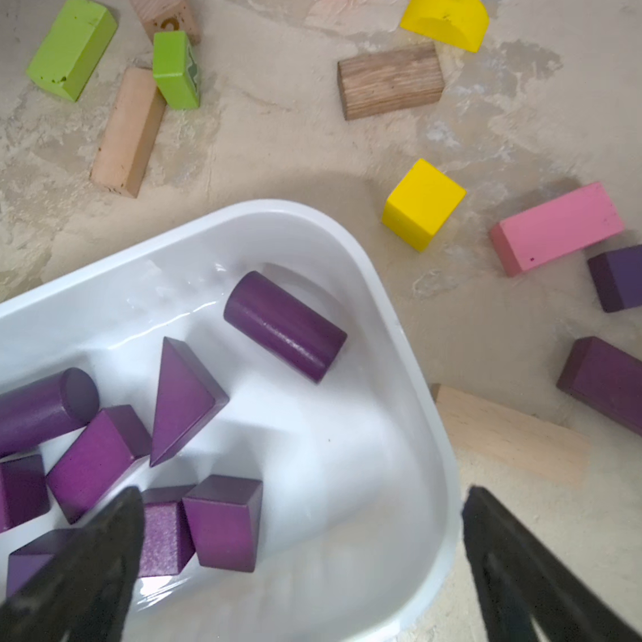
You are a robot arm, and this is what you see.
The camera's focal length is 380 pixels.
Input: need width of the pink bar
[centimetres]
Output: 2.9
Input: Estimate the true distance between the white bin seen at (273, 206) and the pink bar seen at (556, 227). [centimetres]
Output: 15.8
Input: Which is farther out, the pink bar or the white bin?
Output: pink bar
